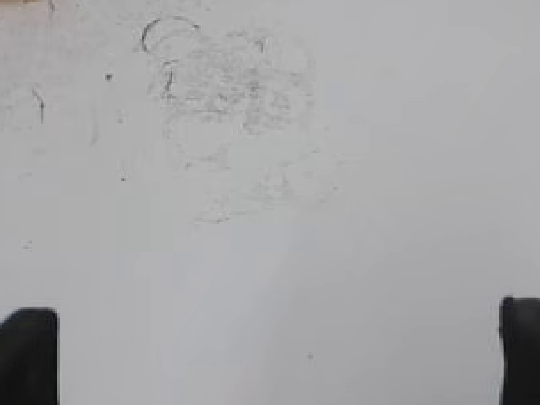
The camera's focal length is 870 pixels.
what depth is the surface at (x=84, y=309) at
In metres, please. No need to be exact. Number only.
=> 0.35
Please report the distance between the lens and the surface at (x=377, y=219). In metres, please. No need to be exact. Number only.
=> 0.38
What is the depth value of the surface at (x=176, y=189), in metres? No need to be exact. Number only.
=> 0.38
